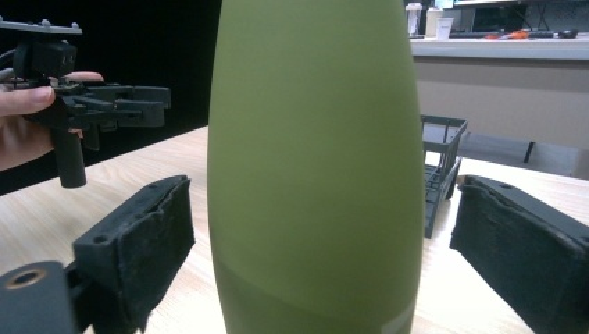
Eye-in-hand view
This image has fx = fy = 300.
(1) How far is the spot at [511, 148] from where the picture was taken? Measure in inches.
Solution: Roughly 80.5 inches from the viewpoint.
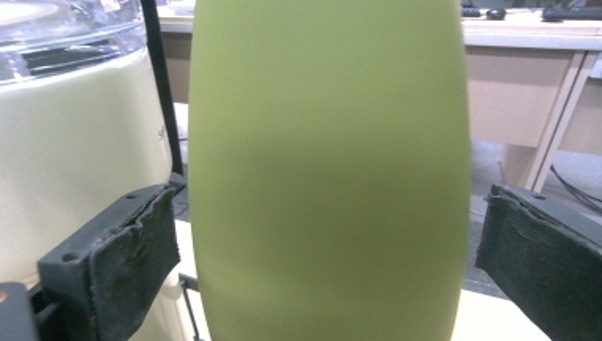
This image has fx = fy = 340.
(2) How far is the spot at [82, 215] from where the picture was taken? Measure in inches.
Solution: Roughly 3.9 inches from the viewpoint.
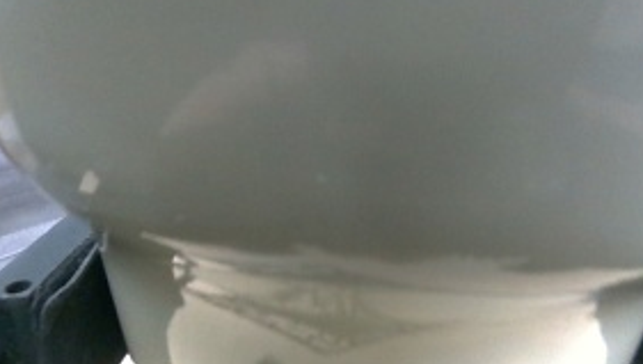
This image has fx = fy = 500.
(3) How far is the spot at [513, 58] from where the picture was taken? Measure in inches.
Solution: Roughly 1.6 inches from the viewpoint.
